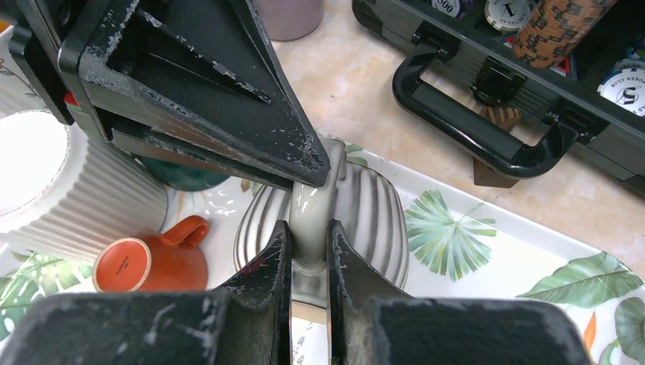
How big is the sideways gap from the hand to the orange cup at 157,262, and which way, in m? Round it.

Left by 0.10 m

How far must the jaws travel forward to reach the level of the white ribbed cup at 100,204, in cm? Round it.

4 cm

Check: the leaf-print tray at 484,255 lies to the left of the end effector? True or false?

False

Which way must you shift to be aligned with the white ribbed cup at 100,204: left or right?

Left

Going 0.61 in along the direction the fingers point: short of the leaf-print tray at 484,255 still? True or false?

True

